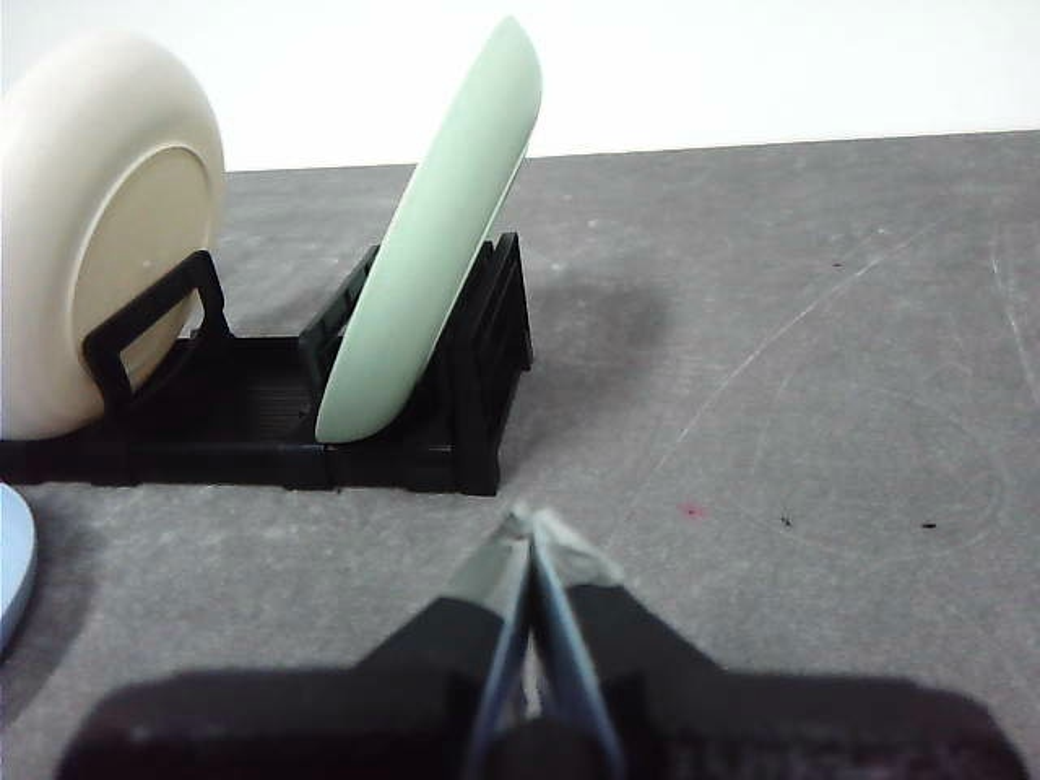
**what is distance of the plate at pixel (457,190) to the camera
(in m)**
0.244 m or so.

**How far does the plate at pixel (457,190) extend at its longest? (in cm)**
It's about 17.2 cm long.

